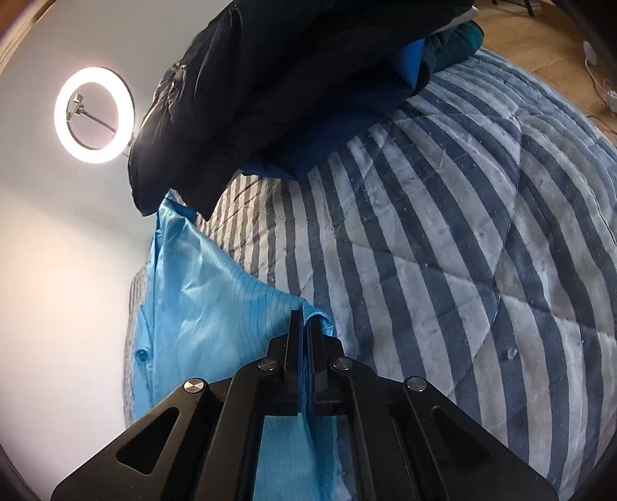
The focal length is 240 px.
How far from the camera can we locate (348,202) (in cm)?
14.8

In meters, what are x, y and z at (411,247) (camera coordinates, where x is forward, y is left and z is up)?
(0.108, -0.052, 0.005)

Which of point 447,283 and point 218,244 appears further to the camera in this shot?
point 218,244

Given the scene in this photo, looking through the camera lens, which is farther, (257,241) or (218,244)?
(218,244)

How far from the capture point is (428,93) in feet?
0.42

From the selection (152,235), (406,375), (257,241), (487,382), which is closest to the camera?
(487,382)

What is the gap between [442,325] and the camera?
0.09 meters

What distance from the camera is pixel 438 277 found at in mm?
94

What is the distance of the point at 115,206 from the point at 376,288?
45.48 inches

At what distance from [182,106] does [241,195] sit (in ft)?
0.56

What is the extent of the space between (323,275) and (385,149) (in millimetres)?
92

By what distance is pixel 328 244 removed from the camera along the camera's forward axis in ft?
0.48

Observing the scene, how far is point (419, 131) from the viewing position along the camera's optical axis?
124mm

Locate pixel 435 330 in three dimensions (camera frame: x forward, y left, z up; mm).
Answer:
(88, -56, -30)

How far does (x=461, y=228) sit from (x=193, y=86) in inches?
6.33

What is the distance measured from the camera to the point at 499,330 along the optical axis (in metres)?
0.07

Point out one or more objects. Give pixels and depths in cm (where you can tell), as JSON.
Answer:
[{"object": "striped quilt", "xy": [444, 239], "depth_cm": 9.7}, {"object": "ring light", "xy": [95, 116]}]

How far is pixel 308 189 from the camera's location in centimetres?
18.3
